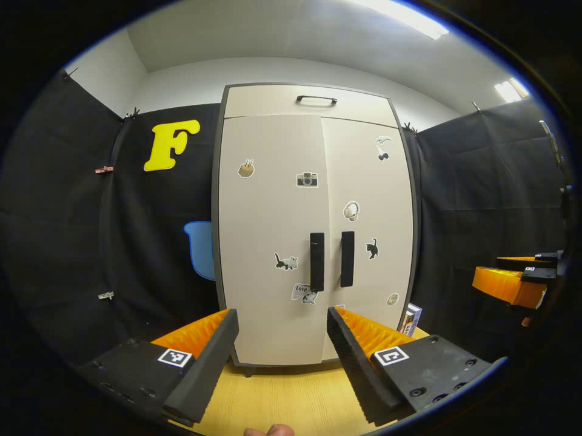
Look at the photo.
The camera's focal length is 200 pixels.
> Tell which is farther away: pixel [214, 200] or pixel [158, 246].
Pixel [158, 246]
> Please report the distance between the lens and pixel [341, 105]. Give it in centimetres.
48.4 cm
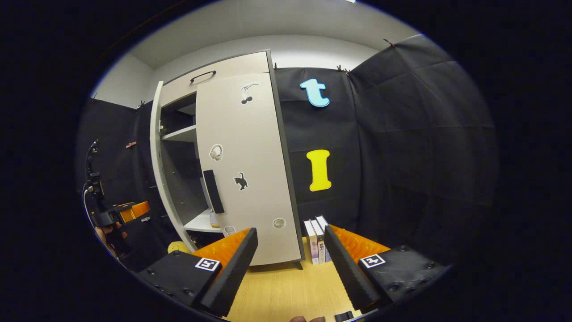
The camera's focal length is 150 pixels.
> Tell which is farther away: pixel [316, 86] or pixel [178, 225].
Pixel [316, 86]
> Please report the distance between the lens and pixel [335, 87]. Give it in centimetres.
96.5 cm
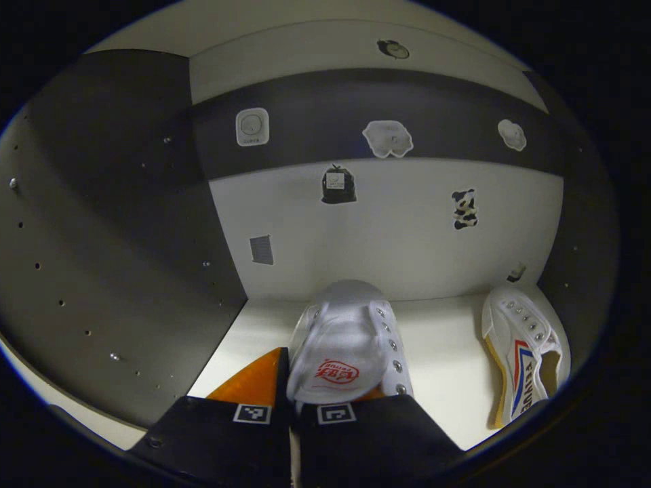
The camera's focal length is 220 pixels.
> Tell which is farther away: pixel [386, 365] or pixel [359, 199].
Pixel [359, 199]
> Please report the distance between the lens and pixel [308, 150]. Give it in centimetres.
19.6 cm
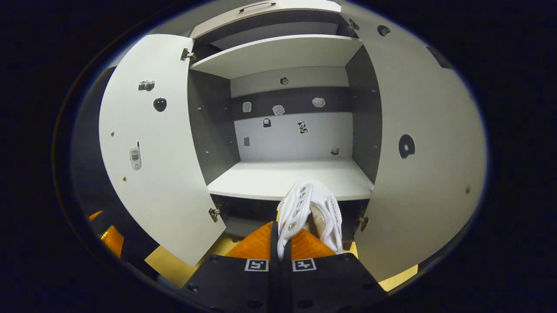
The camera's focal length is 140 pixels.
> Tell which is farther away: pixel [167, 204] or pixel [350, 245].
Pixel [350, 245]
> Please report the distance between the lens and pixel [376, 115]. Give it in centimetres.
27.0 cm
